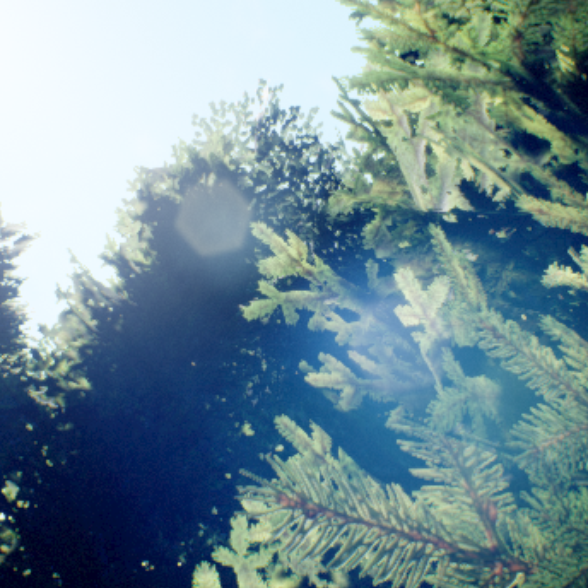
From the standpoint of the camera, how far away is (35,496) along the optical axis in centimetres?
978

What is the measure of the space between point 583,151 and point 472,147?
111 cm

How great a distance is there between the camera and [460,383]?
10.6ft

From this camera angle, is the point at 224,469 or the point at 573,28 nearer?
the point at 573,28

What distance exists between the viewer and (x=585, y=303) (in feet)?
12.6

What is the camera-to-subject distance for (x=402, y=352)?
4811 millimetres

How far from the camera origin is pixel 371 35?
3250mm

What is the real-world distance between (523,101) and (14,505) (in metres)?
10.7

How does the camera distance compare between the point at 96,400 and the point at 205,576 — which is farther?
the point at 96,400

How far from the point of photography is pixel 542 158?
408 centimetres

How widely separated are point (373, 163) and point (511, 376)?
5674 millimetres

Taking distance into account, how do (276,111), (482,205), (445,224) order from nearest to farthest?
(445,224) < (482,205) < (276,111)

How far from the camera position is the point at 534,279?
5112mm

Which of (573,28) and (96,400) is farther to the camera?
(96,400)

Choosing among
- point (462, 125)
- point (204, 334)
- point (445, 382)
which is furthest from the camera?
point (204, 334)

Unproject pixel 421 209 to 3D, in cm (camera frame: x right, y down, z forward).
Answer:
(126, -85, 539)

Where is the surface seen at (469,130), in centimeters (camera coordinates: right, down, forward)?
(132, -124, 408)

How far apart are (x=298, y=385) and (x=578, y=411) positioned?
62.5 ft

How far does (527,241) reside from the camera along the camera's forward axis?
14.1 feet

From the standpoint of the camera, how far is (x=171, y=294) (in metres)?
11.9

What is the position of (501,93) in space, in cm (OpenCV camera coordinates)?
(121, -117, 313)

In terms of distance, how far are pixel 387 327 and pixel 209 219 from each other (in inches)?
307

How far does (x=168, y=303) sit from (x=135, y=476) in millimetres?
3690
